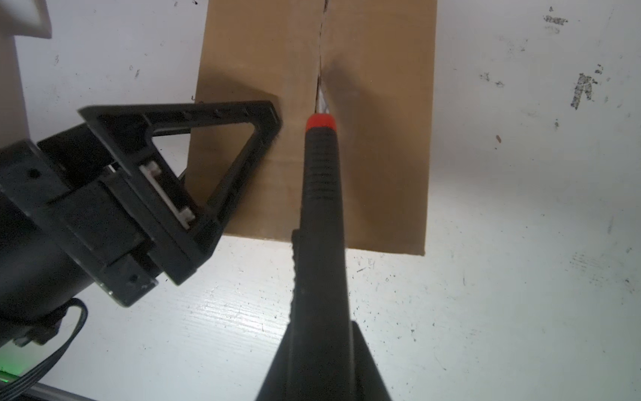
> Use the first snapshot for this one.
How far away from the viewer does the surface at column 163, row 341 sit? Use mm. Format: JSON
{"result_mm": 291}
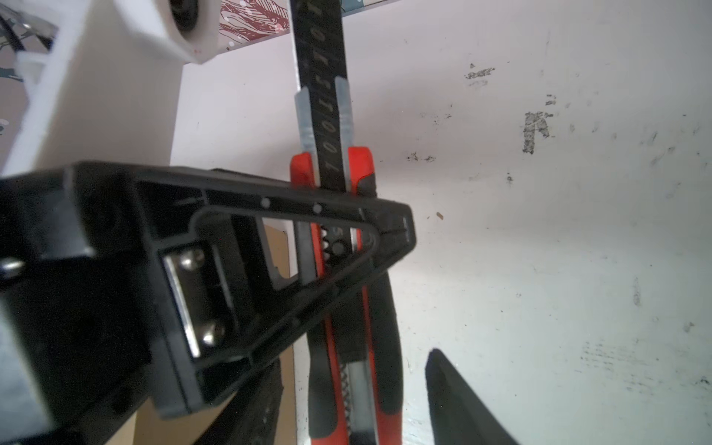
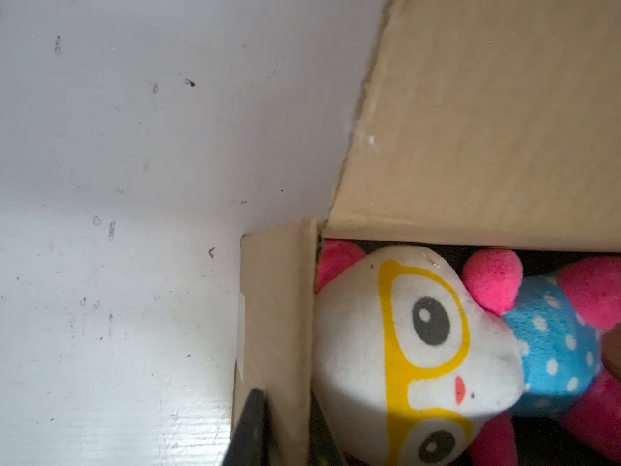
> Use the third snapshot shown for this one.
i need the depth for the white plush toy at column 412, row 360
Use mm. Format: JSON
{"result_mm": 155}
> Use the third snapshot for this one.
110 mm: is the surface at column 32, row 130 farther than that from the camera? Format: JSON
{"result": true}
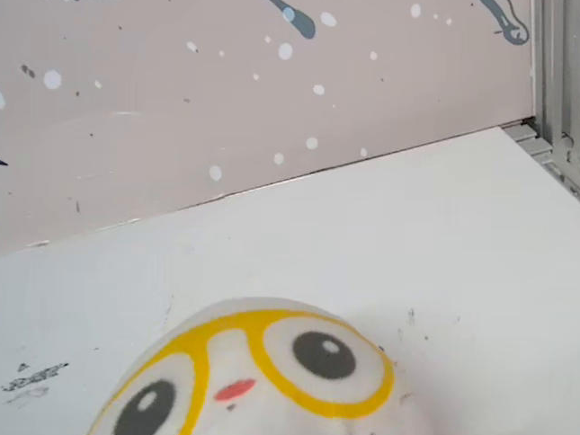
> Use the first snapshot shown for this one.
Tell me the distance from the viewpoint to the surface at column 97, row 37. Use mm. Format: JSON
{"result_mm": 305}
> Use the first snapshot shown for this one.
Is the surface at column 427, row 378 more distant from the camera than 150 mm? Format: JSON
{"result": true}
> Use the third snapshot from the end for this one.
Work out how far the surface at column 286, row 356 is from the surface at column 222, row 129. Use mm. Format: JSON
{"result_mm": 367}
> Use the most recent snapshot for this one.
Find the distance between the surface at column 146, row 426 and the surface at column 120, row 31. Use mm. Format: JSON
{"result_mm": 346}
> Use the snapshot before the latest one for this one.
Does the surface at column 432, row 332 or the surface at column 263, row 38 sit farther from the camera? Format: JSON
{"result": "surface at column 263, row 38"}
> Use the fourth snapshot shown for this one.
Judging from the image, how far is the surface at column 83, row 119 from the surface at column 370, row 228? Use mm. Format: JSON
{"result_mm": 228}
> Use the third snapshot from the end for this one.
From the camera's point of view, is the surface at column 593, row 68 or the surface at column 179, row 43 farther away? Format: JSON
{"result": "surface at column 593, row 68"}
